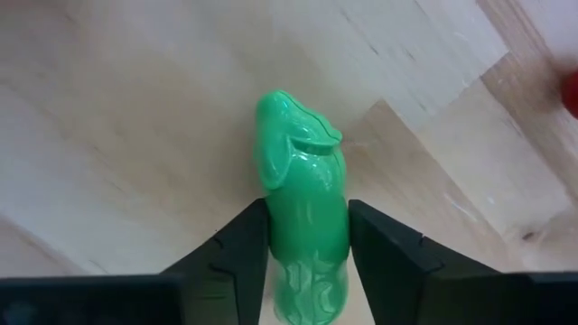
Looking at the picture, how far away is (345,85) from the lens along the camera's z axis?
10.8 centimetres

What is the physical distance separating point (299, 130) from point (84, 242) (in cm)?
10.0

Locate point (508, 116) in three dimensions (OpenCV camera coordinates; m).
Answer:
(0.088, -0.018, 0.116)

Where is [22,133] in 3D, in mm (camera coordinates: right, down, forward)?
(-95, -10, 104)

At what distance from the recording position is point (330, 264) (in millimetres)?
96

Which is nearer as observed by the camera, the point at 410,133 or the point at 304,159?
the point at 304,159

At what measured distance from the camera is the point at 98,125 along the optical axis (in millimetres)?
105

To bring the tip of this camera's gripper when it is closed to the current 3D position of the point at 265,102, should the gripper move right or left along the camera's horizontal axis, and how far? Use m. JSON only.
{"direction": "left", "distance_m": 0.018}

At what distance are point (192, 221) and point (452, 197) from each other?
0.110 m

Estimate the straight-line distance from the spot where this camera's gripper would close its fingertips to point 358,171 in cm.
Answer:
2.5

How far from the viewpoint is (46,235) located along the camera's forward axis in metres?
0.116

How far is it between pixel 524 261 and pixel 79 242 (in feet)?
0.653

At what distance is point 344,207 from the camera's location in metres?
0.096

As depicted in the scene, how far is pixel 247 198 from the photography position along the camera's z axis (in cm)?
11.8

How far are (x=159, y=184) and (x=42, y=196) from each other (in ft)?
0.146

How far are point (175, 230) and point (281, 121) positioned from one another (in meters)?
0.066

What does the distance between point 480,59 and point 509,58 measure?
11 mm

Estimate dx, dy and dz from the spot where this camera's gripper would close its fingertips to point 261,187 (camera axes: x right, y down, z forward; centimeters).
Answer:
(-2.1, -0.8, 0.8)

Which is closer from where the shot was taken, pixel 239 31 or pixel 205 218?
pixel 239 31

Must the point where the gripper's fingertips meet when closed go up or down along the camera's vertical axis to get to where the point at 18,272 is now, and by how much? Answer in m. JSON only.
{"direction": "down", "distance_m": 0.027}

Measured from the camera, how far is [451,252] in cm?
6.7

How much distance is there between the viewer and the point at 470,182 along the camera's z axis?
0.124 m

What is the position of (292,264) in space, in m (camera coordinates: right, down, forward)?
(0.001, 0.033, 0.095)

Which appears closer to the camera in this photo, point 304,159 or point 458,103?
point 304,159

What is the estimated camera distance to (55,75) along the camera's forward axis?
10.0 cm
